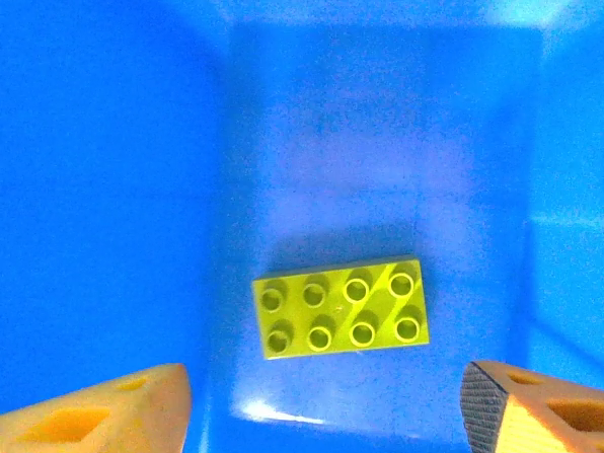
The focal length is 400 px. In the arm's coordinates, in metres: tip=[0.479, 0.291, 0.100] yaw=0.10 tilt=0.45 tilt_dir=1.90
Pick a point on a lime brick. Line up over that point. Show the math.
Lime brick: at (340, 316)
Where the gripper would land: (342, 323)
Gap right in the image ~ -0.001 m
Gap up in the image ~ 0.002 m
Image right, in the arm's axes = (cos(yaw), sin(yaw)) = (cos(0.10), sin(0.10)) = (0.995, 0.100)
Image up, in the arm's axes = (-sin(yaw), cos(yaw)) = (-0.100, 0.995)
Move = gap right * image right + gap up * image up = -0.001 * (0.995, 0.100) + 0.002 * (-0.100, 0.995) = (-0.001, 0.002) m
New position = tip + move = (0.479, 0.291) + (-0.001, 0.002) = (0.478, 0.293) m
Distance to move = sqrt((-0.001)**2 + 0.002**2) = 0.002 m
Already lined up (within 0.02 m)? 0.002 < 0.02, so yes
